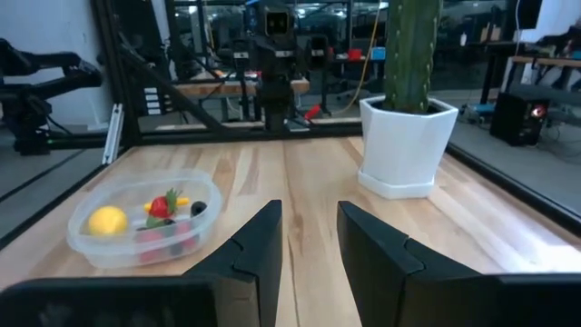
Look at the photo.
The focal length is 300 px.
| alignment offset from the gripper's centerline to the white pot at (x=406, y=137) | 16 cm to the right; 6 cm down |
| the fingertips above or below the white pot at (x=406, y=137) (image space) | below |
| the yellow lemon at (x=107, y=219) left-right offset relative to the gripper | 23 cm to the left |
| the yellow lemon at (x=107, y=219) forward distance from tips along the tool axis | 22 cm |
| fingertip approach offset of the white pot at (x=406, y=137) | 31 cm |
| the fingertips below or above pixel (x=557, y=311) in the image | above |
